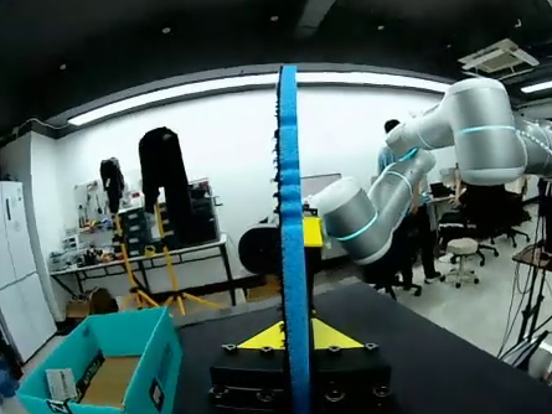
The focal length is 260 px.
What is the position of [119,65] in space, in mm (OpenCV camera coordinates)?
(-1945, -1738, 2437)

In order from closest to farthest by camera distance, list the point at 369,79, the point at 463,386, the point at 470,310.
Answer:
1. the point at 463,386
2. the point at 470,310
3. the point at 369,79

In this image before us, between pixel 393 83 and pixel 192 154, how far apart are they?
294.9 cm

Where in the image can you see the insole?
(294, 228)

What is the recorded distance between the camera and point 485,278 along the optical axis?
201.0 centimetres

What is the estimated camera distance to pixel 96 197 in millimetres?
2827

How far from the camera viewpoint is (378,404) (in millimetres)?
52

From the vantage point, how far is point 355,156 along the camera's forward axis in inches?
133.68

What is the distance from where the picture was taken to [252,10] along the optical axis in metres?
2.428

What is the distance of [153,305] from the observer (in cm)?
243.2

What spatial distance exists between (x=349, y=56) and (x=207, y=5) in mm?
1951

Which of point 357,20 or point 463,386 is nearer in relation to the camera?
point 463,386

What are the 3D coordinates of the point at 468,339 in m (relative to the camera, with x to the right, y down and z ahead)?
(1.297, 0.898, 1.262)

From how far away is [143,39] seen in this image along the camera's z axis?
2.394 m

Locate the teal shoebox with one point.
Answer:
(107, 393)

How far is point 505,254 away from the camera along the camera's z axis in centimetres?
234.5

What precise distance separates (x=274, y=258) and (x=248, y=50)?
3.150 metres

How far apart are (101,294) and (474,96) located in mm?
3728

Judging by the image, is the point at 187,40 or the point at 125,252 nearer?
the point at 125,252
